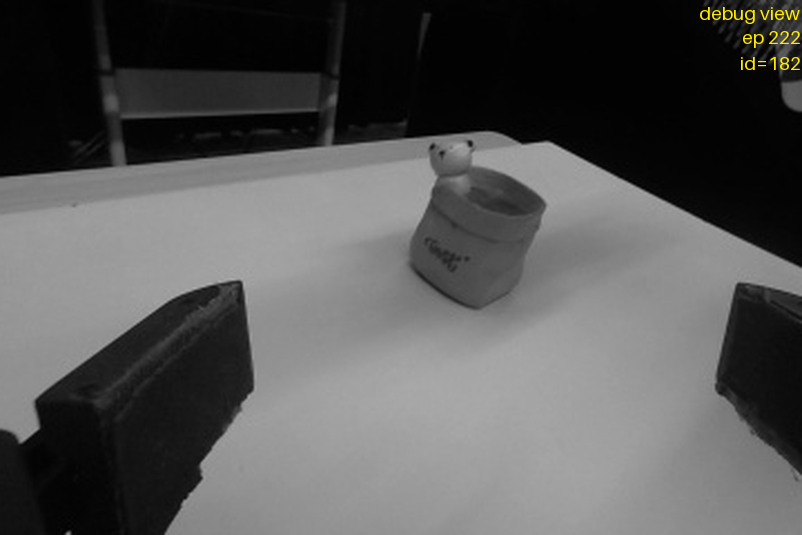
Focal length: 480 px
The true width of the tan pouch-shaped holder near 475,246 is 7.4 cm.
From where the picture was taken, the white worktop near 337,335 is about 29.0 cm away.
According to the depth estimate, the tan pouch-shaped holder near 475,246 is 31.6 cm from the camera.
